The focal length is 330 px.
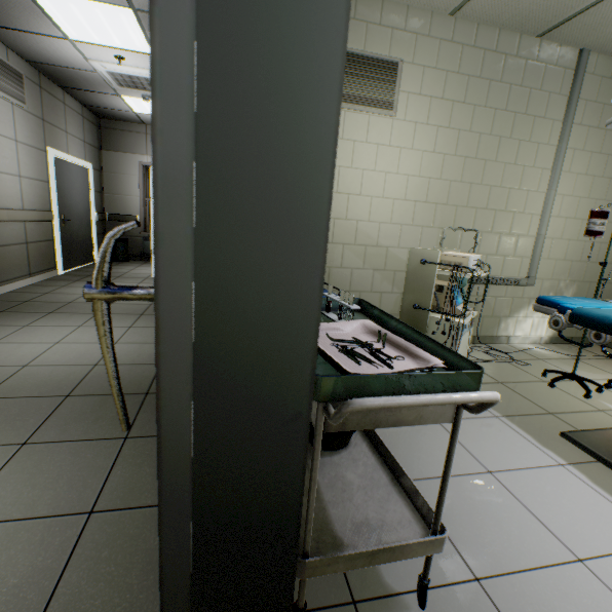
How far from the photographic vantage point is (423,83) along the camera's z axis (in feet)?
10.4

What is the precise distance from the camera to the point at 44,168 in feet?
17.7

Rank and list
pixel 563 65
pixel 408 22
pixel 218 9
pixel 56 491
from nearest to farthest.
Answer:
pixel 218 9 → pixel 56 491 → pixel 408 22 → pixel 563 65

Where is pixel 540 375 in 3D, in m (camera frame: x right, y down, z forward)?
(2.33, 0.68, 3.31)

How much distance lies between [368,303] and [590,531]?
1451 millimetres

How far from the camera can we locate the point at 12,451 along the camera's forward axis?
1703 mm

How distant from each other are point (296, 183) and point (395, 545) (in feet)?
3.66

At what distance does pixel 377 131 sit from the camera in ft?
10.5

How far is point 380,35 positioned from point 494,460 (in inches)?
141

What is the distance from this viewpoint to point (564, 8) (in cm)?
285

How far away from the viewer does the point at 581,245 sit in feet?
13.4

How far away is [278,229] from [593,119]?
194 inches

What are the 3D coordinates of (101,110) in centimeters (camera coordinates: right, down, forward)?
(-439, -420, 689)

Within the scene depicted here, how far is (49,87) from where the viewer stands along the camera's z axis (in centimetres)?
544

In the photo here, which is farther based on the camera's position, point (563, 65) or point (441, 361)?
point (563, 65)

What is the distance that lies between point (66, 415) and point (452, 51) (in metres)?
4.44

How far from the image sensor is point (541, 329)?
429cm

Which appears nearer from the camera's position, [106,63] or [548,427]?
[548,427]

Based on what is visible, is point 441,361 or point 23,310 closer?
point 441,361

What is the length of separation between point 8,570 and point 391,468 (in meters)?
1.47

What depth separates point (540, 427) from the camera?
2.37 meters

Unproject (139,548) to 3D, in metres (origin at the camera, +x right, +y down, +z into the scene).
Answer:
(-0.64, 0.93, 1.28)

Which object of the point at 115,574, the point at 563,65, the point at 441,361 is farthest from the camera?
the point at 563,65
